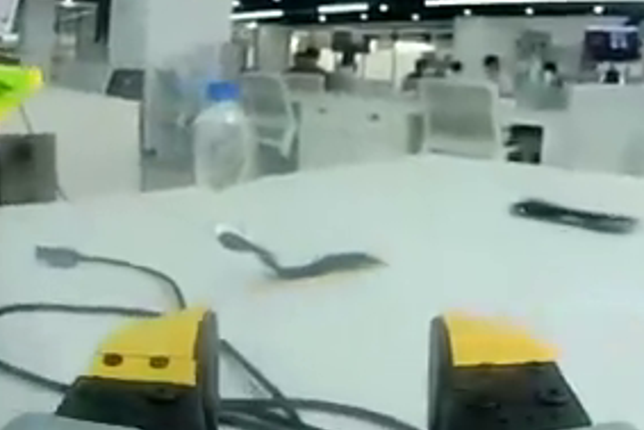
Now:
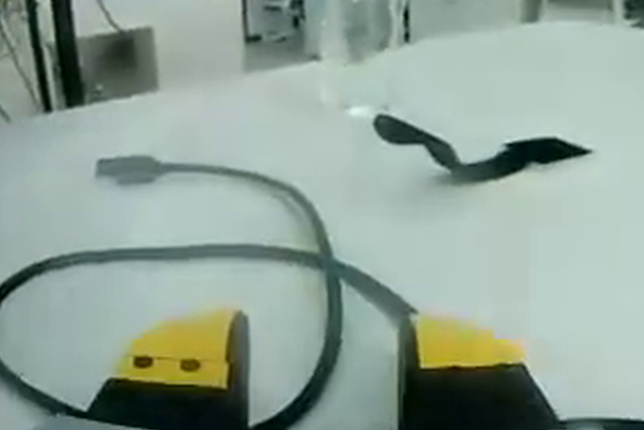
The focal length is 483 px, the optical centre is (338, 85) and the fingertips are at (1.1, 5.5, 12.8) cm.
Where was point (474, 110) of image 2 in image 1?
[307, 231]
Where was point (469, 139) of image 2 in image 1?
[296, 252]
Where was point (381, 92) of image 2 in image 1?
[238, 214]
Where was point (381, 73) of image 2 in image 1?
[239, 200]
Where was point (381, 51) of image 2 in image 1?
[238, 185]
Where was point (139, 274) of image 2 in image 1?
[75, 318]
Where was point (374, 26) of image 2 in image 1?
[233, 167]
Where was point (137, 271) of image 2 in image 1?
[73, 317]
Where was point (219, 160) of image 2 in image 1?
[123, 257]
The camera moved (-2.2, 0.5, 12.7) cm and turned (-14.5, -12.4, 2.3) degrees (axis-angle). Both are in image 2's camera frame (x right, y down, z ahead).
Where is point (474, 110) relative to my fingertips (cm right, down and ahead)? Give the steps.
In image 1: (307, 231)
Lens distortion: too large to triangulate
Depth ≈ 34.2 cm
Right of the camera ≈ 9.9 cm
Down from the camera ≈ 1.8 cm
From the fingertips = (right, down, depth) - fingertips = (9.9, 1.8, 34.2) - (1.1, 5.5, 12.8) = (8.8, -3.7, 21.4) cm
If I closed now, would that point be between the fingertips? no
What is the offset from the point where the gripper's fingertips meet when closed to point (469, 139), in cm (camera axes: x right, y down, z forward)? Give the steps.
In image 1: (296, 252)
Lens distortion: too large to triangulate
Depth ≈ 28.7 cm
Right of the camera ≈ 8.0 cm
Down from the camera ≈ 3.3 cm
From the fingertips = (right, down, depth) - fingertips = (8.0, 3.3, 28.7) - (1.1, 5.5, 12.8) = (6.9, -2.2, 15.9) cm
If I closed now, would that point be between the fingertips? no
